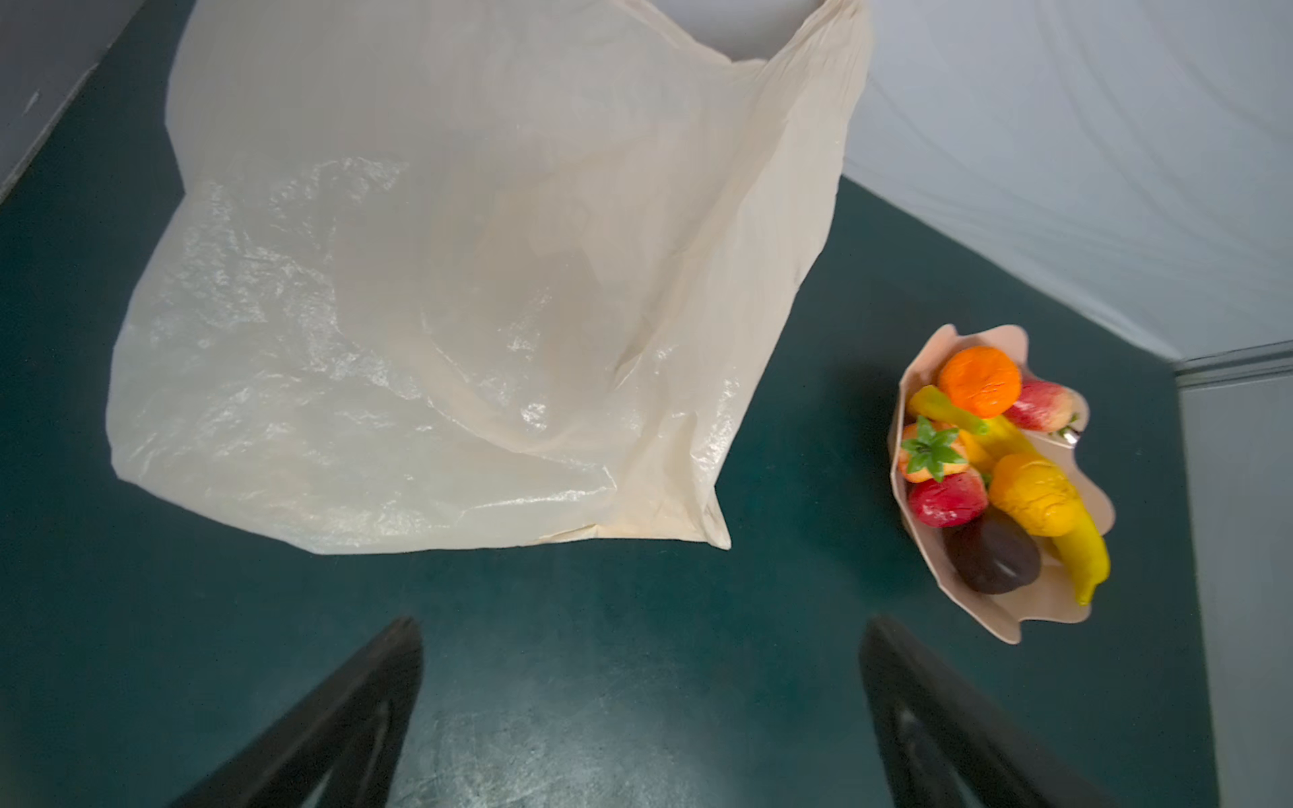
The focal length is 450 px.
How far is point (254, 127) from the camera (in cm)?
20.0
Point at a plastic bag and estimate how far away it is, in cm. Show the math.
Pixel: (379, 374)
Edges: (143, 276), (803, 276)
Span in the image = 803 − 143 = 660 px
Real span ≈ 30.4 cm
Depth = focal length × real span / span in the image = 450 × 30.4 / 660 = 20.7 cm
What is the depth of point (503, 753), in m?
0.281
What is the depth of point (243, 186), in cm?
19.5
